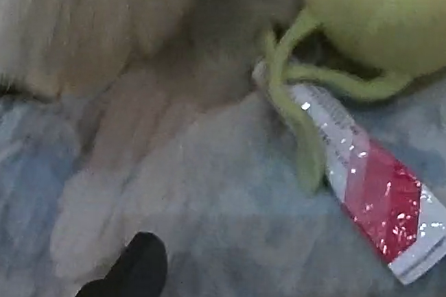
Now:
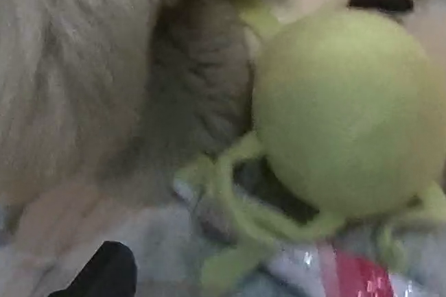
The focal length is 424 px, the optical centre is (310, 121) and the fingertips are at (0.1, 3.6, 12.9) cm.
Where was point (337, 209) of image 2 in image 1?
[399, 67]
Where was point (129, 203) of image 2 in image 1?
[198, 99]
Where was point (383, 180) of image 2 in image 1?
[439, 33]
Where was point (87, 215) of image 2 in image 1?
[160, 119]
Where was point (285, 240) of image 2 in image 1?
[352, 104]
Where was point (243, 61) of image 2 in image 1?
out of view
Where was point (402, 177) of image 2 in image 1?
out of view
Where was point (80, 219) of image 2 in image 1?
[154, 123]
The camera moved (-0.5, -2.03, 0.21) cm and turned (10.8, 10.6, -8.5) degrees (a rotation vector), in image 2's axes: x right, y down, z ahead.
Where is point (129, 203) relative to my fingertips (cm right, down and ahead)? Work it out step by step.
Same point in image 1: (198, 99)
Lens distortion: too large to triangulate
Depth by eye ≈ 16.2 cm
Right of the camera ≈ -7.5 cm
Down from the camera ≈ 3.4 cm
Offset = (right, down, depth) − fingertips = (-7.5, 3.4, 16.2) − (0.1, 3.6, 12.9) = (-7.6, -0.2, 3.3) cm
Is that point where the fingertips would close? no
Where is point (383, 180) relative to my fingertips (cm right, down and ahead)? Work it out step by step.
Same point in image 1: (439, 33)
Lens distortion: too large to triangulate
Depth by eye ≈ 13.8 cm
Right of the camera = (x − centre x) × depth / focal length = (383 − 310) × 13.8 / 424 = 2.4 cm
Down from the camera = (y − centre y) × depth / focal length = (180 − 121) × 13.8 / 424 = 1.9 cm
Offset = (right, down, depth) − fingertips = (2.4, 1.9, 13.8) − (0.1, 3.6, 12.9) = (2.3, -1.7, 0.9) cm
Is that point where the fingertips would close? maybe
